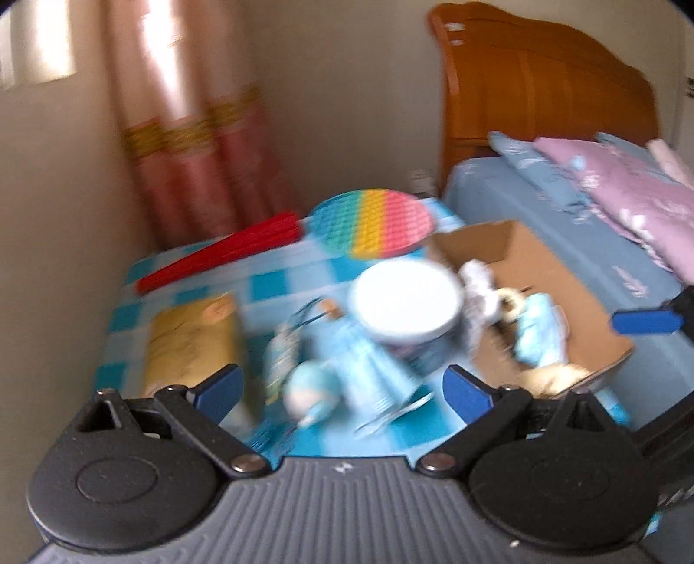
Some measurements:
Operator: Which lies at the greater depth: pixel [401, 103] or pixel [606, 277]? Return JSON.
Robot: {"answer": "pixel [401, 103]"}
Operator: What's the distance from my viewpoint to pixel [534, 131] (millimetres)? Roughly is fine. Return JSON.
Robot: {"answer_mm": 1017}
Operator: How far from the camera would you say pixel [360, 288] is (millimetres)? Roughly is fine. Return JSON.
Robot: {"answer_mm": 295}
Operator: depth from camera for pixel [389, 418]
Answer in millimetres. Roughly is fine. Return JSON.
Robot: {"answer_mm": 255}
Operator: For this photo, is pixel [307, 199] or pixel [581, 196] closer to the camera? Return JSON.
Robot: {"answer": "pixel [581, 196]"}
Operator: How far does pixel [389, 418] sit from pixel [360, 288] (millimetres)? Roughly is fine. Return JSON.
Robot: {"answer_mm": 118}
